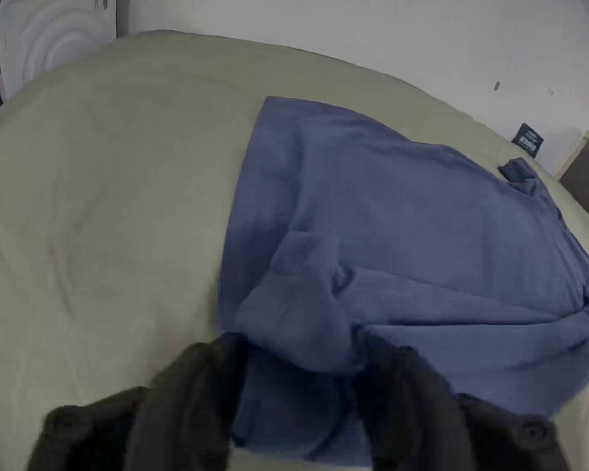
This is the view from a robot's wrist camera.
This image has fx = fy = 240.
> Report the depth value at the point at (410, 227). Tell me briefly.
About 0.186 metres.
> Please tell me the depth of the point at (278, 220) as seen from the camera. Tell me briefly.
It's roughly 0.158 metres from the lens.
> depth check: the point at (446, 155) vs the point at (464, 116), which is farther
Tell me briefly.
The point at (464, 116) is deeper.
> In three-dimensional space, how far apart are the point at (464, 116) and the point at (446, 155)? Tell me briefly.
Around 0.630 metres.
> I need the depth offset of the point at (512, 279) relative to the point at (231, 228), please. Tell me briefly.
0.023 metres.
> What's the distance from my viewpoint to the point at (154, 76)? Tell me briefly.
Depth: 0.297 metres.
